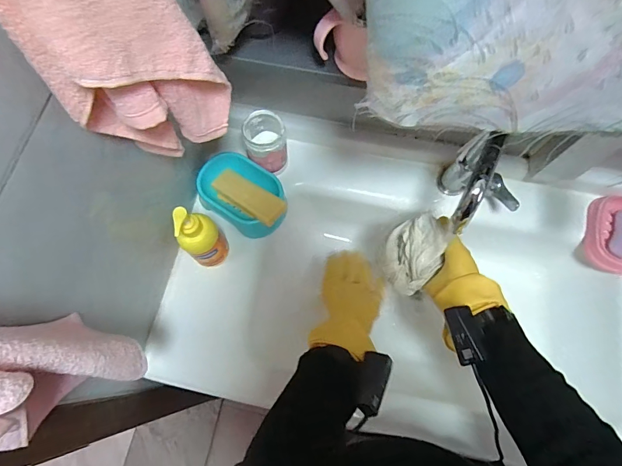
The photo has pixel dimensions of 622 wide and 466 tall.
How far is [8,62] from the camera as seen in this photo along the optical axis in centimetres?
28.2

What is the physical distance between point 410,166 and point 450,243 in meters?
0.213

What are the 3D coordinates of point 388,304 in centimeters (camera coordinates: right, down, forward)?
(15.7, 14.7, 79.4)

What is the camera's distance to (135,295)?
1.811ft

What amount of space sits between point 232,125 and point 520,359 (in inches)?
22.40

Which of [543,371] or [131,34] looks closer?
[131,34]

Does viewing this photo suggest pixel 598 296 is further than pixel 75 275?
Yes

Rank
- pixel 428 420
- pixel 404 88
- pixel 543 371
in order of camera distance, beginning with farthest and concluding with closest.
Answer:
pixel 428 420
pixel 543 371
pixel 404 88

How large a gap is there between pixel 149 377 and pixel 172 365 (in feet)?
0.128

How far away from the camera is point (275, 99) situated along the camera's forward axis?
2.534 ft

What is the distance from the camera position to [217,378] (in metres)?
0.631

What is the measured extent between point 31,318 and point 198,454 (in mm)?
1151

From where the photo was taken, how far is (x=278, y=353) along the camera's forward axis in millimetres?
688

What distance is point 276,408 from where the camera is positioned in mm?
429

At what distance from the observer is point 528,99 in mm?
321

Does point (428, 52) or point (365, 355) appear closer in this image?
point (428, 52)

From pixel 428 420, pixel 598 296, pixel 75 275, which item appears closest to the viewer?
pixel 75 275

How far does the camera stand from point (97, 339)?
1.177ft

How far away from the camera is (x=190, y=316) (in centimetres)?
66.0

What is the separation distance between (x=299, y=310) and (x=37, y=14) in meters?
0.608

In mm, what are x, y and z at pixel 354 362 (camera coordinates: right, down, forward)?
(54, 162, 486)

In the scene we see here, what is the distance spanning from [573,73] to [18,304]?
50.7 centimetres

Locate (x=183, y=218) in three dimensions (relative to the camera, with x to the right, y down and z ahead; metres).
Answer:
(-0.174, -0.020, 0.520)
